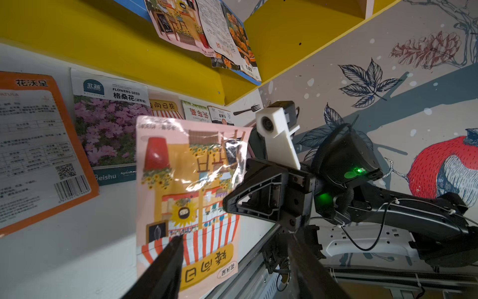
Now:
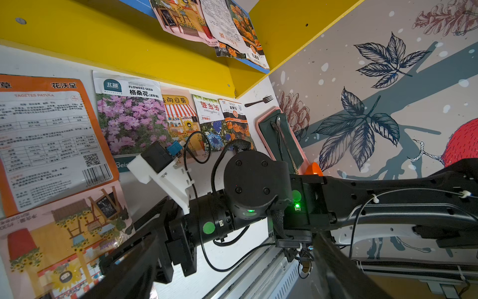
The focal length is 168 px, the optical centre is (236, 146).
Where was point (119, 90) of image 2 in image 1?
[102, 92]
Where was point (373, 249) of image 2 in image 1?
[345, 257]
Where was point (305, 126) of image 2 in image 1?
hidden
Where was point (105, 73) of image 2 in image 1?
[85, 71]
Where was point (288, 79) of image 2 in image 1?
[275, 89]
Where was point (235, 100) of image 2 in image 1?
[224, 108]
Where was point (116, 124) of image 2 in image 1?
[96, 131]
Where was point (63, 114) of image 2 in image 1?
[30, 118]
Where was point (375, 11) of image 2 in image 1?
[358, 37]
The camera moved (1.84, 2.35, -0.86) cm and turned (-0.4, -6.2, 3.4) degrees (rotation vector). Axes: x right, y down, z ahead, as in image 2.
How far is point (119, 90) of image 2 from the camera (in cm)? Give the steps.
In image 1: (102, 92)
Lens distortion: small
Corrected for the turn = (102, 92) rotated by (0.4, 6.2, -3.4) degrees = (127, 102)
Shift in y = 102 - 90 = 12 px
Pixels from centre = 102 - 146 = -44 px
Depth = (focal length * move down - pixels from centre * move ahead) / shift = (168 * 2.35 - (-44) * (-0.86)) / 12 = (394.8 - 37.84) / 12 = 356.96 / 12 = 29.7 cm
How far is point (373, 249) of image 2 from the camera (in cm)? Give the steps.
In image 1: (345, 257)
Lens distortion: small, but non-square pixels can throw off triangulation
Depth: about 68.7 cm
